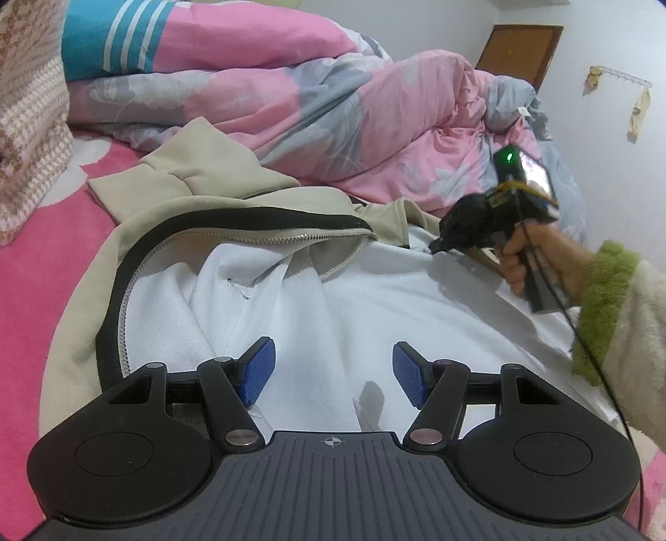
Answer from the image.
How far is the spot at pixel column 526, row 236 from me, looking through this camera (centimeters)? Number only.
25
If I'm looking through this camera, how far away is the spot at pixel column 257, row 73 (centimeters)? Number only.
35
From the camera's point of view, which is nearer: the spot at pixel column 336, row 292 or the spot at pixel column 378, row 82?
spot at pixel column 336, row 292
From where the camera stands, is the spot at pixel column 254, row 14 or the spot at pixel column 330, row 9 closer?
spot at pixel column 254, row 14
